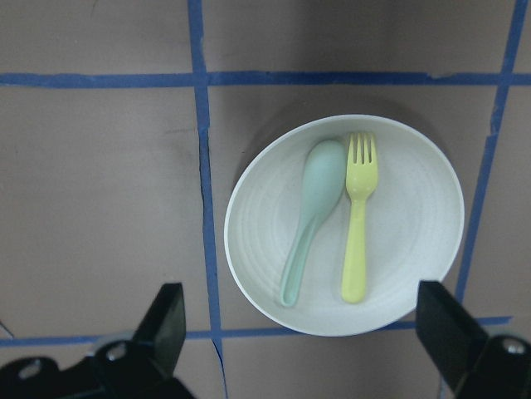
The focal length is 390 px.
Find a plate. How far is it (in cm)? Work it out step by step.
Position in the image: (416, 208)
Edges: (225, 225), (463, 225)
Size in pixels = 463 − 225 = 238 px
Physical size ≈ 19.5 cm
Depth = focal length × physical size / size in pixels = 390 × 19.5 / 238 = 32.0 cm
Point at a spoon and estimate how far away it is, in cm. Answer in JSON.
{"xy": [325, 166], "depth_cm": 30.4}
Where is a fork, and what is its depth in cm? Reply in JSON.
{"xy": [362, 164], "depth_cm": 30.4}
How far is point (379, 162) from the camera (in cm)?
32.3
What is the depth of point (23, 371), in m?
0.090
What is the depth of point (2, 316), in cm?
34.9
